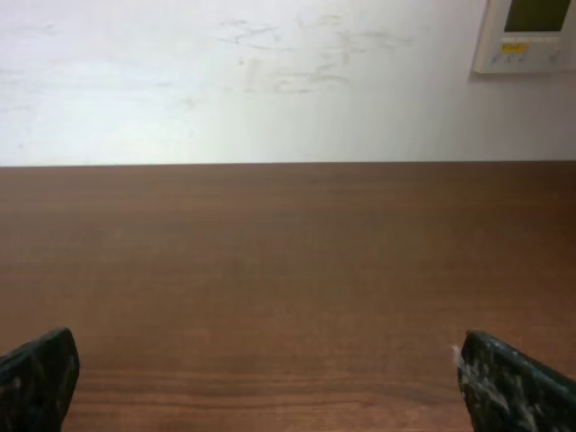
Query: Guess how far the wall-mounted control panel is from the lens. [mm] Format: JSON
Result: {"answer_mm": 564}
